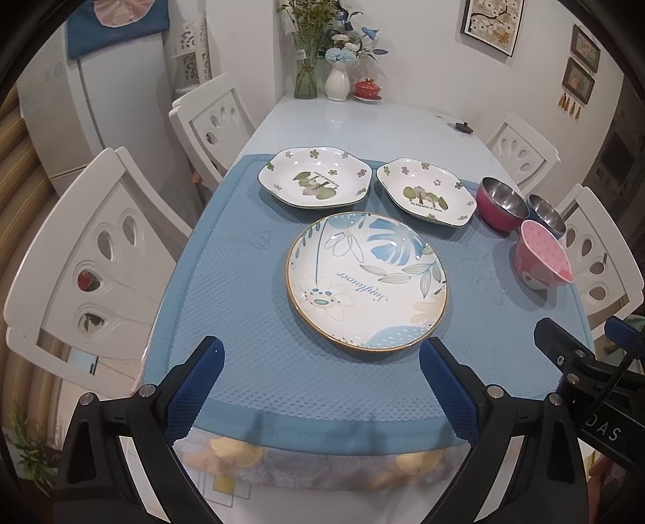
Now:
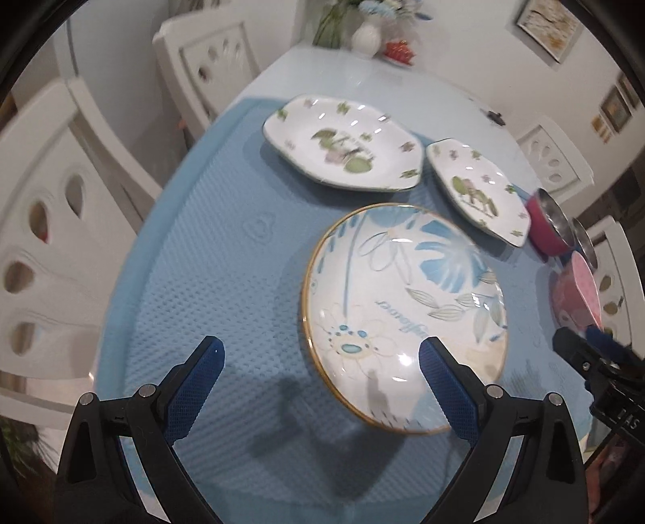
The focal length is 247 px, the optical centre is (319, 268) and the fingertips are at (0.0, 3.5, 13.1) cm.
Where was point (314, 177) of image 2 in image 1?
[295, 206]
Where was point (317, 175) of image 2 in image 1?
[297, 204]
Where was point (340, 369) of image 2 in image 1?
[313, 313]
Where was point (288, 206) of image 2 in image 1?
[279, 226]
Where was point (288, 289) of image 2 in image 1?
[281, 272]
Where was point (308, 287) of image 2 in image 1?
[289, 265]
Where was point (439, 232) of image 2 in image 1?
[384, 227]
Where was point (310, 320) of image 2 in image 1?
[291, 284]
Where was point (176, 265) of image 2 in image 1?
[211, 265]
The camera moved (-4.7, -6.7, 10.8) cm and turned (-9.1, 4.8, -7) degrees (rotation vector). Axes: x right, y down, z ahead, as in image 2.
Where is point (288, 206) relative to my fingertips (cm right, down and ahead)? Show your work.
Same point in image 1: (279, 226)
Lens distortion: small
Corrected for the turn = (279, 226) rotated by (9.1, -4.8, 7) degrees = (263, 177)
Parallax in y = 177 - 206 = -29 px
Pixels from centre = 177 - 268 = -91 px
Depth = (focal length * move down - pixels from centre * move ahead) / parallax = (247 * (-6.7) - (-91) * 10.8) / (-29) = (-1654.9 - (-982.8)) / (-29) = -672.1 / (-29) = 23.2 cm
Right of the camera ~ -3.0 cm
Down from the camera ~ -6.0 cm
From the fingertips = (right, down, depth) - fingertips = (-3.0, -6.0, 23.2) - (0.0, 3.5, 13.1) = (-3.0, -9.5, 10.1) cm
Between the fingers? no
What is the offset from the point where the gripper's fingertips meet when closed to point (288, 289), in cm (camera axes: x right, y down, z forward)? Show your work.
Same point in image 1: (281, 272)
Lens distortion: small
Corrected for the turn = (281, 272) rotated by (9.1, -4.8, 7) degrees = (261, 226)
Parallax in y = 226 - 289 = -63 px
Pixels from centre = 226 - 268 = -42 px
Depth = (focal length * move down - pixels from centre * move ahead) / parallax = (247 * (-6.7) - (-42) * 10.8) / (-63) = (-1654.9 - (-453.6)) / (-63) = -1201.3 / (-63) = 19.1 cm
Right of the camera = (x - centre x) * depth / focal length = (288 - 319) * 19.1 / 247 = -2.4 cm
Down from the camera = (y - centre y) * depth / focal length = (289 - 268) * 19.1 / 247 = 1.6 cm
From the fingertips = (right, down, depth) - fingertips = (-2.4, 1.6, 19.1) - (0.0, 3.5, 13.1) = (-2.4, -1.9, 6.0) cm
Between the fingers? no
